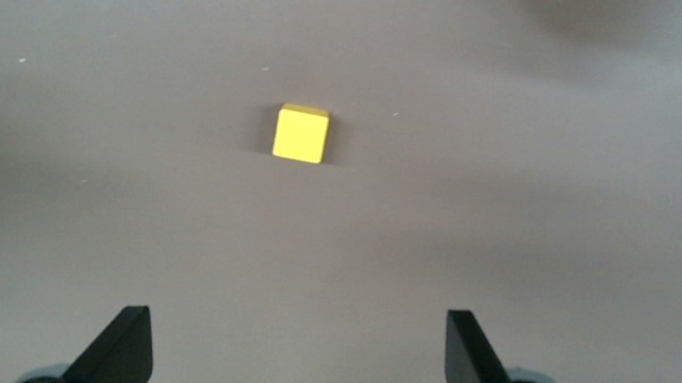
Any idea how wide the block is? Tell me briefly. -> Maybe 2 inches.
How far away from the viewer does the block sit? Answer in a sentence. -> Its depth is about 20 inches.
